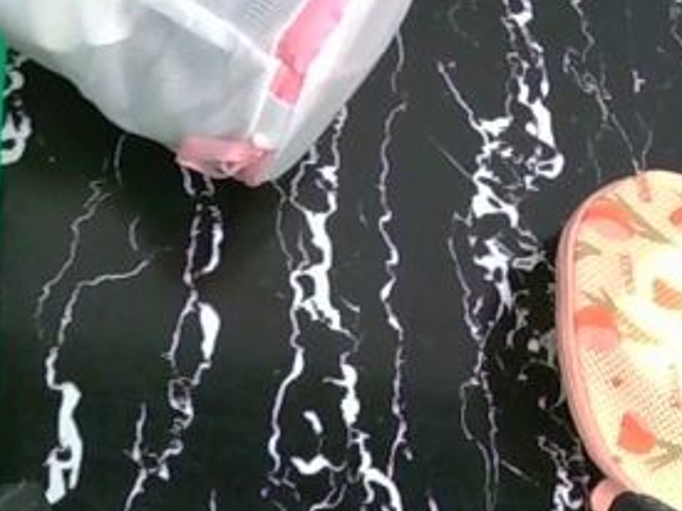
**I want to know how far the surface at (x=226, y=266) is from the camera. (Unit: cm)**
Approx. 45.9 cm.

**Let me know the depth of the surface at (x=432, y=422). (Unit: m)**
Approx. 0.458 m.

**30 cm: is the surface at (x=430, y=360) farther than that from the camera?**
Yes.

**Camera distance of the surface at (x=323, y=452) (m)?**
Approx. 0.434 m.

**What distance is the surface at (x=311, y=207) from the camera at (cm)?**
Approx. 48.9 cm.

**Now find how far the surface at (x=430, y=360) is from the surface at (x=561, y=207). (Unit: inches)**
Approx. 5.1 in.

